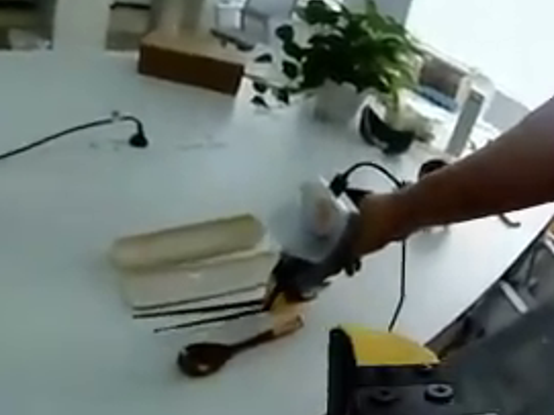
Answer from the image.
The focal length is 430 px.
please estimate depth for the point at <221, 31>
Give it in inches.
About 129.4 in.
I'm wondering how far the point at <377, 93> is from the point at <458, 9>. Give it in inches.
About 72.6 in.
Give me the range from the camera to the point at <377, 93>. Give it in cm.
About 120.3 cm.
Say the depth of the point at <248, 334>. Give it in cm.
About 51.3 cm.
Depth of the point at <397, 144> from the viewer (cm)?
About 118.6 cm.
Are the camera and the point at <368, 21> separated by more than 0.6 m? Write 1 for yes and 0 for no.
1
